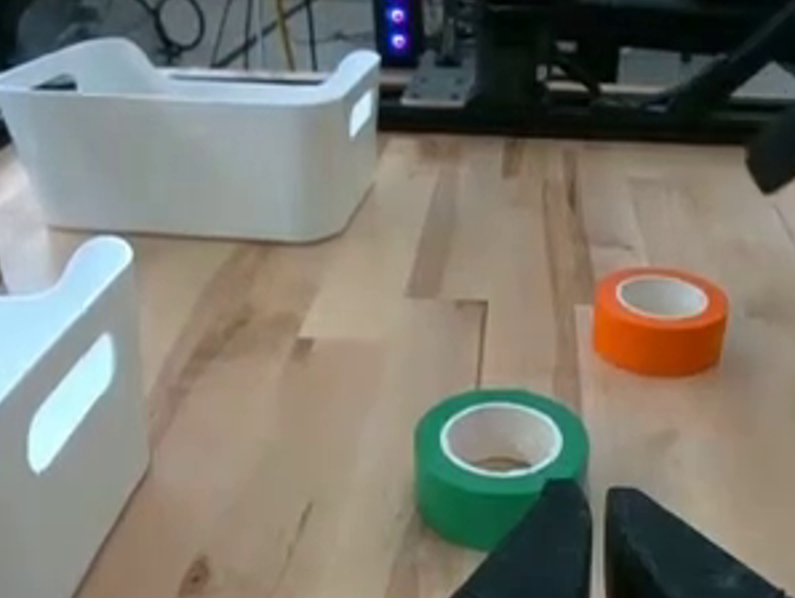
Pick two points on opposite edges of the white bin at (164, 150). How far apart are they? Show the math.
Physical size ≈ 20.0 cm
Opposite edges: (9, 132), (374, 149)
Size in the image = √((374 − 9)² + (149 − 132)²) = 365 px
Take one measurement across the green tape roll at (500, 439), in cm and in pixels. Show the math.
Physical size ≈ 6.5 cm
Opposite edges: (420, 509), (561, 405)
Size in the image = √((561 − 420)² + (509 − 405)²) = 175 px
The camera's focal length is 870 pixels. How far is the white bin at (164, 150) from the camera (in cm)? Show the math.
Distance from the camera = focal length × physical size / size in the image = 870 × 20.0 / 365 = 47.7 cm
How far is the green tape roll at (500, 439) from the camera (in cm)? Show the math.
Distance from the camera = focal length × physical size / size in the image = 870 × 6.5 / 175 = 32.3 cm
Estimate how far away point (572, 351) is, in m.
0.404
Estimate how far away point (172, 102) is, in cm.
44.6
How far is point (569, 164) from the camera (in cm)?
63.0
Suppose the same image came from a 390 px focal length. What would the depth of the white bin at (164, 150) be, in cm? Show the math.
Distance from the camera = focal length × physical size / size in the image = 390 × 20.0 / 365 = 21.4 cm
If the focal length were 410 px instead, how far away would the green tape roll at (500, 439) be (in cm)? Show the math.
Distance from the camera = focal length × physical size / size in the image = 410 × 6.5 / 175 = 15.2 cm
